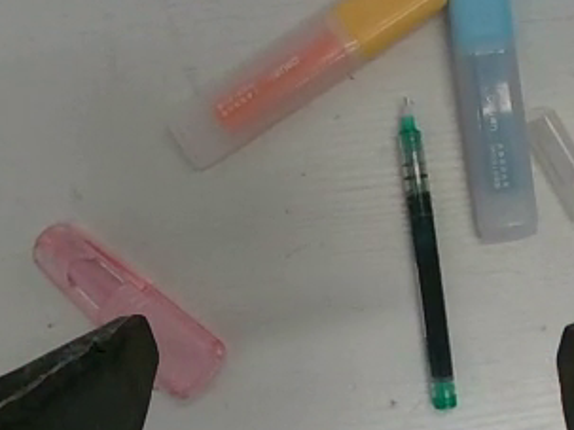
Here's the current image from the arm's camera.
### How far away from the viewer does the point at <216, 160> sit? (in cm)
30.0

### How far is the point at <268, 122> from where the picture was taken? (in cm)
29.5

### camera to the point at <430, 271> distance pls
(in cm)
28.6

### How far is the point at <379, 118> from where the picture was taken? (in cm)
29.7

